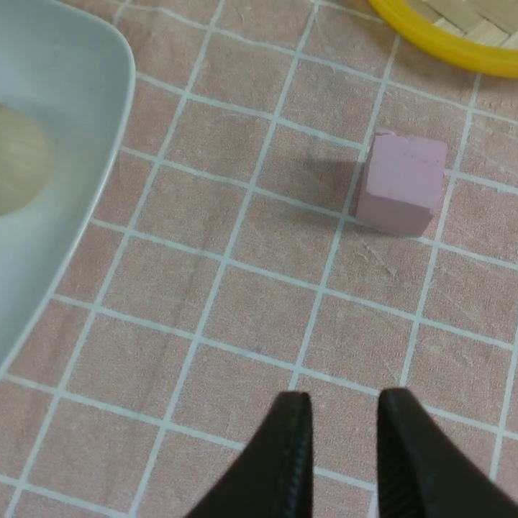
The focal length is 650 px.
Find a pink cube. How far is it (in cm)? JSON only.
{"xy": [405, 162], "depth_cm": 29.5}
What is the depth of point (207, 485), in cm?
27.7
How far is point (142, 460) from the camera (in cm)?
27.8
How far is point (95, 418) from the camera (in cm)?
28.2
